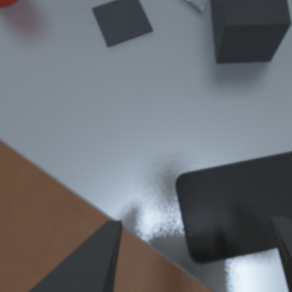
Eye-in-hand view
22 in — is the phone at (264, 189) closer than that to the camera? Yes
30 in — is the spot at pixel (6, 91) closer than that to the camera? Yes
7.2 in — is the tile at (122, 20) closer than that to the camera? No
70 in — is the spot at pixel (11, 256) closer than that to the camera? Yes
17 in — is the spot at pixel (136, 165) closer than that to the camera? Yes
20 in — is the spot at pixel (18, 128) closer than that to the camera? Yes
